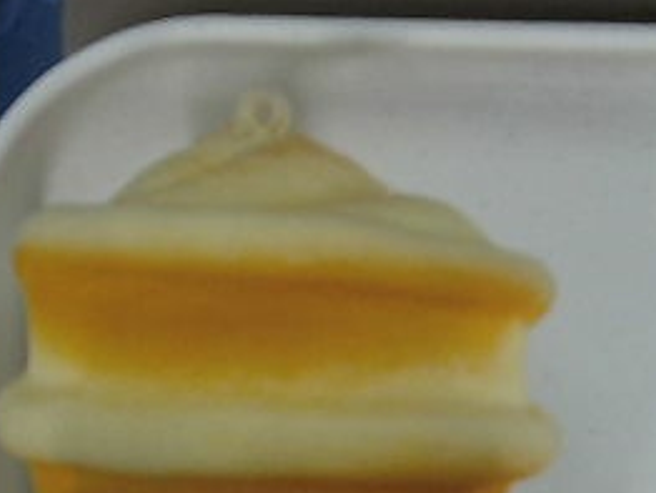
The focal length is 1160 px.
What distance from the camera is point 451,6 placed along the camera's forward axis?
0.16 metres

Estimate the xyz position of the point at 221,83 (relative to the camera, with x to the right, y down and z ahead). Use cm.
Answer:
(-1.5, -2.2, 16.0)

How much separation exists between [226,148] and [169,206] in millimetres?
16

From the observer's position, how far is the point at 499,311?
13.4 cm

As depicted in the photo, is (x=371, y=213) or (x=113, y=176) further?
(x=113, y=176)

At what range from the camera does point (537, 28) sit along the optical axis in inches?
6.14

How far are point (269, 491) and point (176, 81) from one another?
0.06 meters

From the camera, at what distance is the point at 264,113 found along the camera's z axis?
6.34 inches

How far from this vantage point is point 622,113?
16.9 cm

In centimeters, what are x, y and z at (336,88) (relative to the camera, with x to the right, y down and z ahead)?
(0.1, -2.2, 16.3)

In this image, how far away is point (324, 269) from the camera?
12.2cm

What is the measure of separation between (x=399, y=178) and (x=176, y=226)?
0.175ft

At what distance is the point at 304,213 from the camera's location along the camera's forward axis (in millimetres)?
125

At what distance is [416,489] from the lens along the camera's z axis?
0.13m

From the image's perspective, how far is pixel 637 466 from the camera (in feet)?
0.60

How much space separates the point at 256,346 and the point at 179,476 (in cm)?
1.6

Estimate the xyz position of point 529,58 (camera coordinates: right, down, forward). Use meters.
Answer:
(0.027, -0.025, 0.163)

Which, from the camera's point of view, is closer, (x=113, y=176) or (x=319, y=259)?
(x=319, y=259)
